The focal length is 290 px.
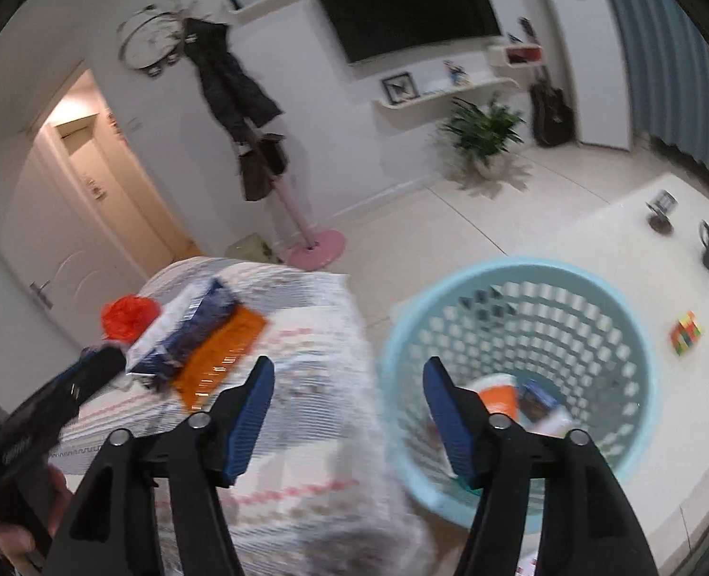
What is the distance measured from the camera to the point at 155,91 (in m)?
1.092

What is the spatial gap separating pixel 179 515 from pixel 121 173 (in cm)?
364.6

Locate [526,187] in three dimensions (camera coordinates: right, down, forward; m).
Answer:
(1.008, -0.591, 1.432)

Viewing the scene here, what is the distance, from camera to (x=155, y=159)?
4.426ft

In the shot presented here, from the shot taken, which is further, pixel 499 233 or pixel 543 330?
pixel 499 233

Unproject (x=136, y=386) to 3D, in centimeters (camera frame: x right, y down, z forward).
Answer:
(-25.7, 11.5, 25.9)

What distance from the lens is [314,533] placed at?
0.392ft

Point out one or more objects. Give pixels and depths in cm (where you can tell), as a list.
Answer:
- light blue basket (637, 364)
- potted plant (483, 131): 133.4 cm
- puzzle cube (685, 333)
- orange-white cup (497, 395): 33.4 cm
- coat stand (305, 231): 164.7 cm
- small jar (661, 210)

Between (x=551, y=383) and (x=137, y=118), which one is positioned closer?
(x=551, y=383)

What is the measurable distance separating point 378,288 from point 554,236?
32.66 inches

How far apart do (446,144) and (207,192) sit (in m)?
1.539

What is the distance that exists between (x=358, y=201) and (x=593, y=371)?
5.671ft

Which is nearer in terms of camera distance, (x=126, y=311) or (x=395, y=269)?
(x=126, y=311)

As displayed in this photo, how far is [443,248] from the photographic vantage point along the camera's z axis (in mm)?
1345

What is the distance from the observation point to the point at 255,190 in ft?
4.322

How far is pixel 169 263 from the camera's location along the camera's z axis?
2.879 meters

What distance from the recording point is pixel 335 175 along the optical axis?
1.685m

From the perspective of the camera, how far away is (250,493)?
0.472 ft
